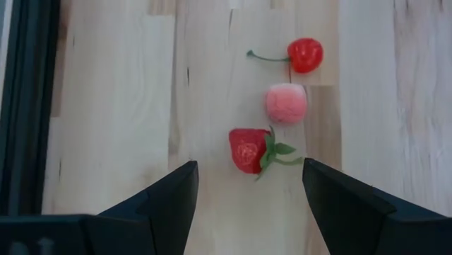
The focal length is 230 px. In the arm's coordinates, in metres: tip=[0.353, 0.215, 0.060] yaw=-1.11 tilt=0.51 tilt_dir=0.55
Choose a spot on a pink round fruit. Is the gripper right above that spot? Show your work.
Pink round fruit: pixel (286, 103)
Going straight down, the gripper lands at: (247, 169)
Error right in the image ≈ 0.027 m
Error up in the image ≈ 0.043 m
Image right, in the arm's axes = (cos(yaw), sin(yaw)) = (cos(-1.11), sin(-1.11)) = (0.445, -0.896)
Image up, in the arm's axes = (-sin(yaw), cos(yaw)) = (0.896, 0.445)
Move = error right × image right + error up × image up = 0.027 × (0.445, -0.896) + 0.043 × (0.896, 0.445) = (0.051, -0.005) m
Target = tip + move = (0.353, 0.215) + (0.051, -0.005) = (0.404, 0.210) m
Length of the move = √(0.051² + (-0.005)²) = 0.051 m
Lined up (within 0.02 m)? 0.051 ≥ 0.02, so no
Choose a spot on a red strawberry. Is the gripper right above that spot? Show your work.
Red strawberry: pixel (248, 150)
Going straight down, the gripper lands at: (247, 169)
Error right in the image ≈ 0.001 m
Error up in the image ≈ 0.012 m
Image right, in the arm's axes = (cos(yaw), sin(yaw)) = (cos(-1.11), sin(-1.11)) = (0.445, -0.896)
Image up, in the arm's axes = (-sin(yaw), cos(yaw)) = (0.896, 0.445)
Move = error right × image right + error up × image up = 0.001 × (0.445, -0.896) + 0.012 × (0.896, 0.445) = (0.011, 0.004) m
Target = tip + move = (0.353, 0.215) + (0.011, 0.004) = (0.364, 0.219) m
Length of the move = √(0.011² + 0.004²) = 0.012 m
Lined up (within 0.02 m)? 0.012 < 0.02, so yes
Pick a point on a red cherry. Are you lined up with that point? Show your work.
Red cherry: pixel (305, 55)
Going straight down, the gripper lands at: (247, 169)
Error right in the image ≈ 0.043 m
Error up in the image ≈ 0.078 m
Image right, in the arm's axes = (cos(yaw), sin(yaw)) = (cos(-1.11), sin(-1.11)) = (0.445, -0.896)
Image up, in the arm's axes = (-sin(yaw), cos(yaw)) = (0.896, 0.445)
Move = error right × image right + error up × image up = 0.043 × (0.445, -0.896) + 0.078 × (0.896, 0.445) = (0.089, -0.004) m
Target = tip + move = (0.353, 0.215) + (0.089, -0.004) = (0.442, 0.211) m
Length of the move = √(0.089² + (-0.004)²) = 0.089 m
Lined up (within 0.02 m)? 0.089 ≥ 0.02, so no
